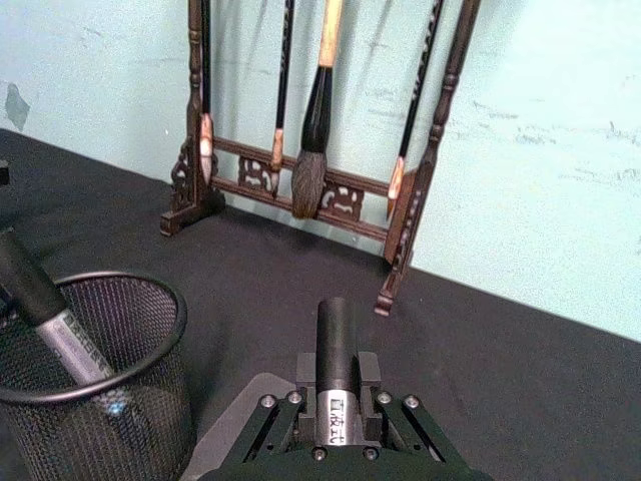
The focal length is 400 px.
Please determine how far apart point x=274, y=367 and point x=253, y=445 are. (in inches) -> 7.2 inches
Which object, point x=472, y=193 or point x=274, y=367, has more distance to the camera? -> point x=472, y=193
Please identify which of point x=613, y=280 and point x=54, y=331 is nearest the camera. -> point x=54, y=331
Which has the larger distance to the camera, point x=222, y=280 or point x=253, y=445? -> point x=222, y=280
Distance from camera to point x=84, y=380: does it exceed 20 inches? -> no
